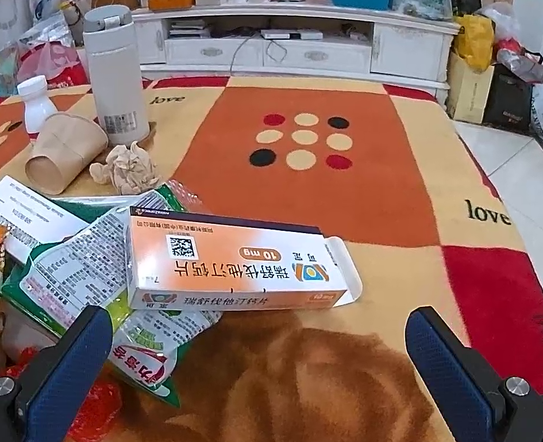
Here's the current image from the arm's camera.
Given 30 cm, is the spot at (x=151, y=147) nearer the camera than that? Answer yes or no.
no

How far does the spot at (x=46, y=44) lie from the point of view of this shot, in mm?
1426

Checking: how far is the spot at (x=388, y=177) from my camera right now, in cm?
34.2

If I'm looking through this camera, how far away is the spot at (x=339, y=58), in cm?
158.6

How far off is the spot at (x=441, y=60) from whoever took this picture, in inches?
58.1

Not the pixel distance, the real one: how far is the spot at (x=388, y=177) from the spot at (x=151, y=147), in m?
0.264

